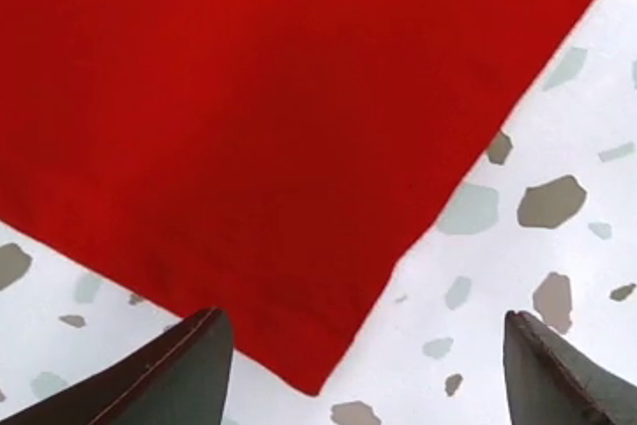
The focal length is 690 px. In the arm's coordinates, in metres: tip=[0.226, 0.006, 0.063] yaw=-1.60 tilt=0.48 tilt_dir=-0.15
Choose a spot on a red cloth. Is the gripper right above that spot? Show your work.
Red cloth: pixel (209, 32)
Going straight down, the gripper lands at: (360, 223)
Offset right in the image ≈ -0.039 m
Offset up in the image ≈ 0.055 m
Image right, in the arm's axes = (cos(yaw), sin(yaw)) = (cos(-1.60), sin(-1.60)) = (-0.029, -1.000)
Image up, in the arm's axes = (-sin(yaw), cos(yaw)) = (1.000, -0.029)
Move = offset right * image right + offset up * image up = -0.039 * (-0.029, -1.000) + 0.055 * (1.000, -0.029) = (0.056, 0.037) m
Goal = tip + move = (0.226, 0.006) + (0.056, 0.037) = (0.282, 0.043) m
Length of the move = sqrt(0.056^2 + 0.037^2) = 0.067 m
Lined up (within 0.02 m)? 0.067 >= 0.02, so no
